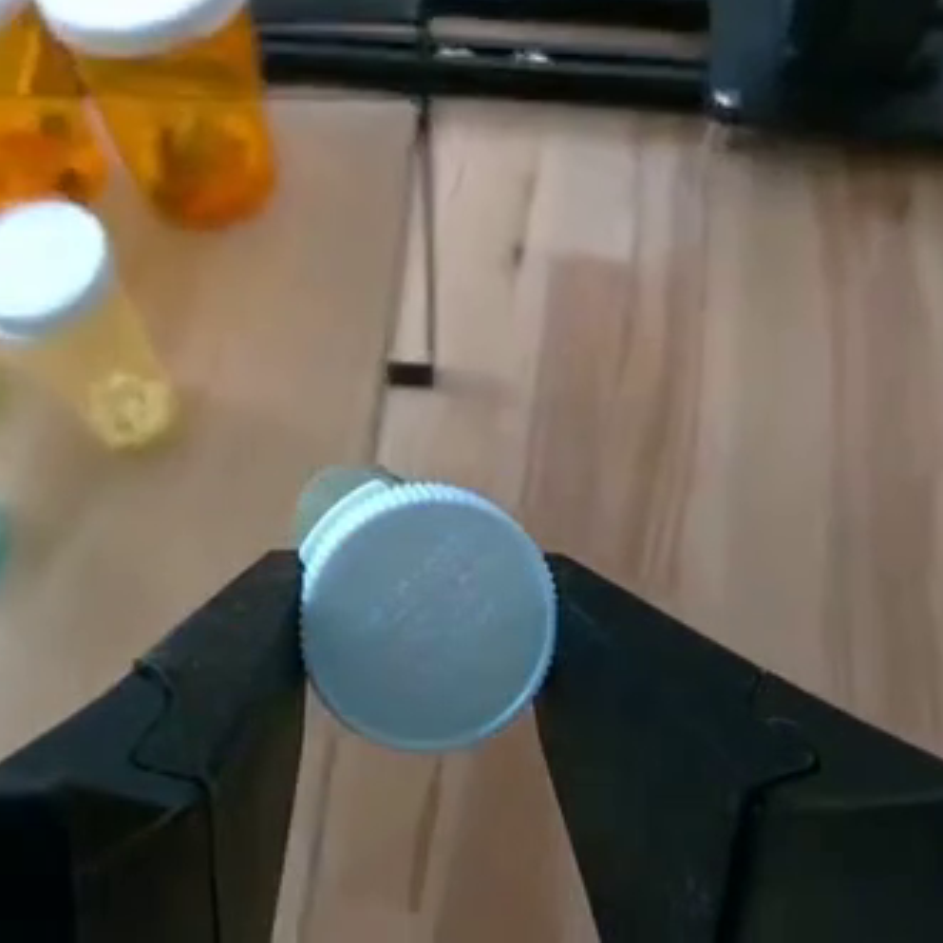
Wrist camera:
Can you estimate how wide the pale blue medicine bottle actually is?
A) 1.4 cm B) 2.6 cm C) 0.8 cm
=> B
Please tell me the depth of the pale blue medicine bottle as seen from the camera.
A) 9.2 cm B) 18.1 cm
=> A
